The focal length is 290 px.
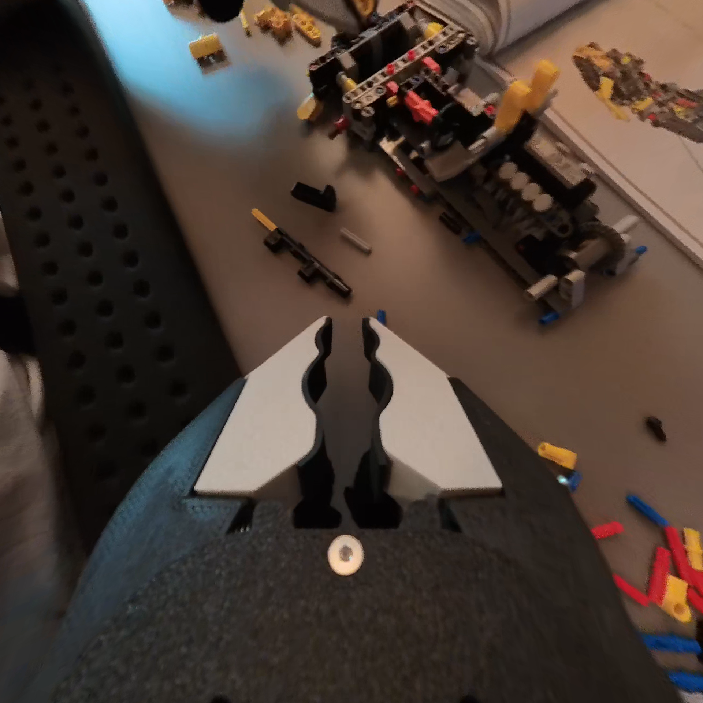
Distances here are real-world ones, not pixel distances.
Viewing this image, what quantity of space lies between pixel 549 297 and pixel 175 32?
35.4 cm

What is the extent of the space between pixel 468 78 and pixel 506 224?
0.116 metres

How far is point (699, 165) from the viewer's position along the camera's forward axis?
0.590 feet

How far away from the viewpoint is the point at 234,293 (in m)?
0.187

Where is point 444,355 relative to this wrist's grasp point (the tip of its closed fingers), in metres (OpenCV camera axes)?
(0.054, 0.017, 0.017)

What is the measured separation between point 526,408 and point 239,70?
315mm

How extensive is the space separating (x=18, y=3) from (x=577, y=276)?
1.420 ft

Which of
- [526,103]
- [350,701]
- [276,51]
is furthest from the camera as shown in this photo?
[276,51]

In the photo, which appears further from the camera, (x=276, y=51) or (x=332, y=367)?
(x=276, y=51)

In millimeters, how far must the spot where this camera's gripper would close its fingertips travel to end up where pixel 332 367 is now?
34

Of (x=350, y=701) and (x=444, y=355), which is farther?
(x=444, y=355)

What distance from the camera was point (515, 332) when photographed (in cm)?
16.9

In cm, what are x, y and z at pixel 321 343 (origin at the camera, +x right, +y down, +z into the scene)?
(-1.2, -0.3, 11.5)

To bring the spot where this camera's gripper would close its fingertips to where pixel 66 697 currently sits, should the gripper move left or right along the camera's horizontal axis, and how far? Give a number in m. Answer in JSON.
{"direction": "left", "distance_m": 0.035}

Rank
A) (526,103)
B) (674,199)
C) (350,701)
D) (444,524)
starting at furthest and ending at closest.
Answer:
1. (674,199)
2. (526,103)
3. (444,524)
4. (350,701)

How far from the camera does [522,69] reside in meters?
0.203

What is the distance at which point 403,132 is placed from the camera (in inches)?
7.45

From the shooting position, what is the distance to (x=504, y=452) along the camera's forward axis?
0.071 m

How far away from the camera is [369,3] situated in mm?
124

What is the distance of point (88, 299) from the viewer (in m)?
0.170

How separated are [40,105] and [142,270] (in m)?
0.165

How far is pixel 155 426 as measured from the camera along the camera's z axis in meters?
0.151

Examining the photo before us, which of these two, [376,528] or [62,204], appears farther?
[62,204]

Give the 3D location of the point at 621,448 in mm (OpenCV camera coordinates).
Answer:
(139, 50, 152)

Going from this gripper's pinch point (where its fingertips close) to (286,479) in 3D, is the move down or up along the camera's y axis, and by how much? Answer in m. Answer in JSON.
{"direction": "down", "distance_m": 0.044}

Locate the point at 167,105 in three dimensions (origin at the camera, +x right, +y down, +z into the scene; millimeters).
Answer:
(-141, -189, 226)

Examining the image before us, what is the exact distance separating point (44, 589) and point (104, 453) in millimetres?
62
